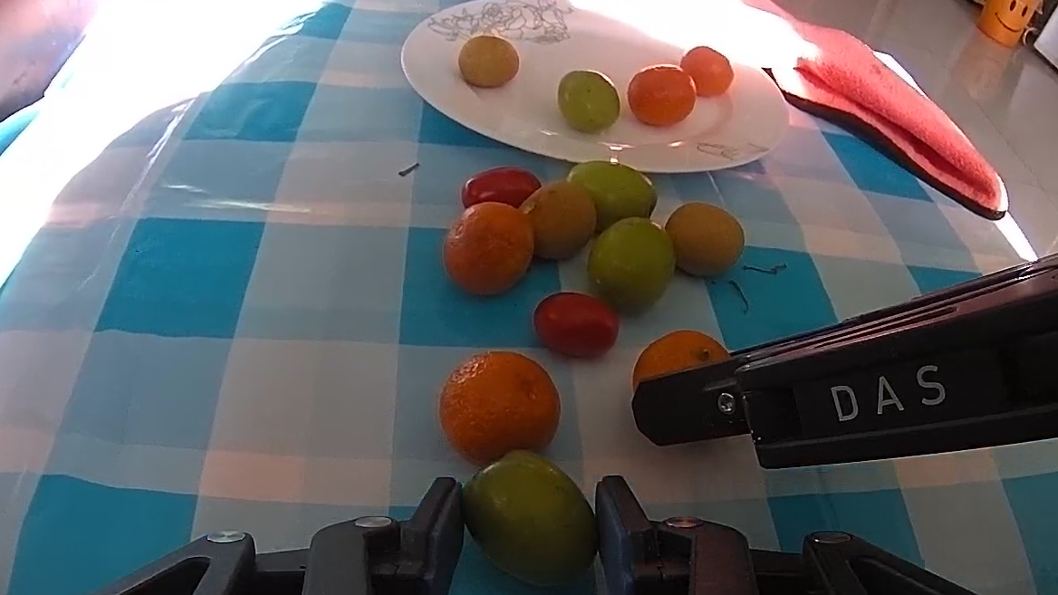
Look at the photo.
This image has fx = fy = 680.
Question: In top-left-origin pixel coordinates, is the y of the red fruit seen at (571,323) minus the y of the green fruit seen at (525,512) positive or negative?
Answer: negative

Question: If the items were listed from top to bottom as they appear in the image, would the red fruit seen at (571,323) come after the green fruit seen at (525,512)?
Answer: no

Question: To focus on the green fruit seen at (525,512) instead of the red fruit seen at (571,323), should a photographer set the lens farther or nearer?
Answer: nearer

